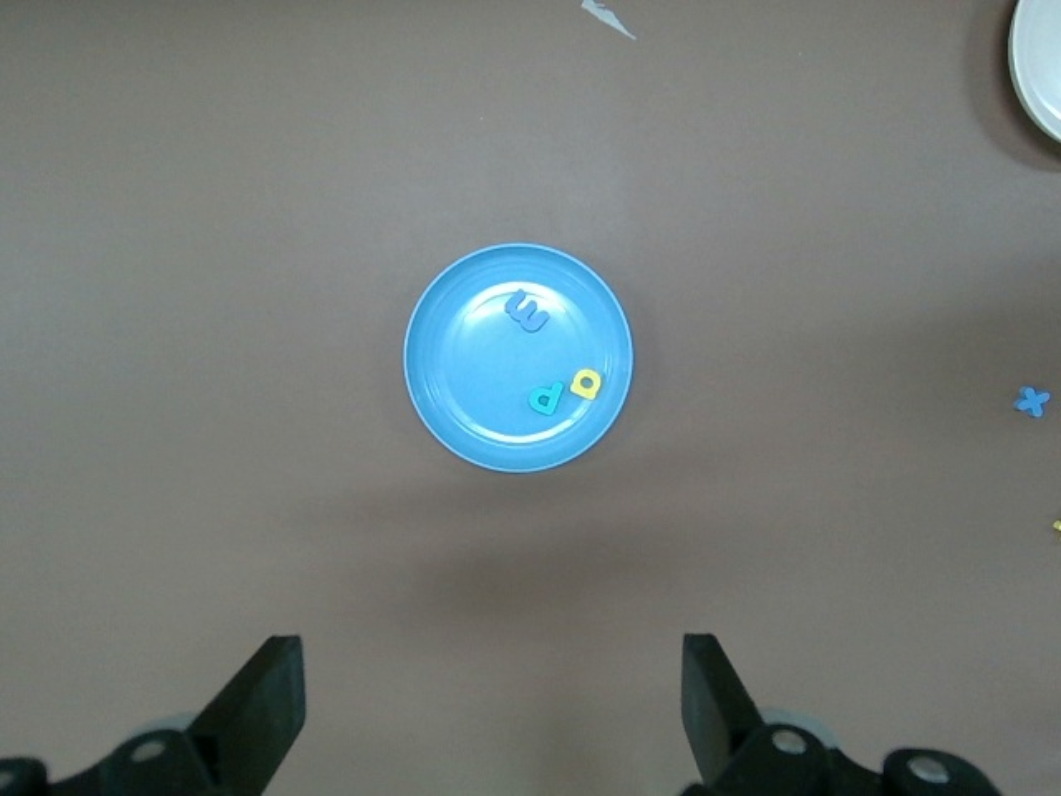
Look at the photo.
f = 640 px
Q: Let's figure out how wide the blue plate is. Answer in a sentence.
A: I'd put it at 20.0 cm.
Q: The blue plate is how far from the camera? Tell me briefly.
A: Maybe 57.4 cm.
